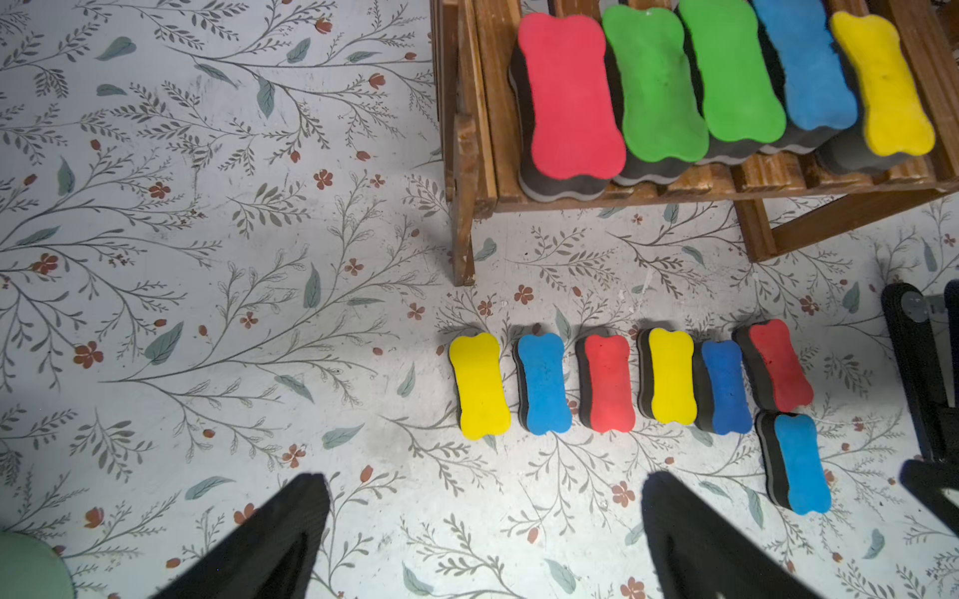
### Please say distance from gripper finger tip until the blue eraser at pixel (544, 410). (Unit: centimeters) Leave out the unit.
17

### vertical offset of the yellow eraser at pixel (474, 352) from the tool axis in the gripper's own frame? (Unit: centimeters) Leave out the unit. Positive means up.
-6

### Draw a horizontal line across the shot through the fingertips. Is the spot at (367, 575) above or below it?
below

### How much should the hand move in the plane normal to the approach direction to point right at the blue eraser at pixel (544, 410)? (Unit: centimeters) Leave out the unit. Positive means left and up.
[-5, -10]

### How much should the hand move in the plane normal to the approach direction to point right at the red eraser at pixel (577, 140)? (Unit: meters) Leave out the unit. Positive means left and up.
[-0.04, 0.08]

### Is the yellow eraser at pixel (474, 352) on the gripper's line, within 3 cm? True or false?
false

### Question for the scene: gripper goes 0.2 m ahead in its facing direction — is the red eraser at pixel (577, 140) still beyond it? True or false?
false

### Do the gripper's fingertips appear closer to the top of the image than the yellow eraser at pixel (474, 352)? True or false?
false

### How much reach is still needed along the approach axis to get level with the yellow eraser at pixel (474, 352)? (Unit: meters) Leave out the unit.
0.15

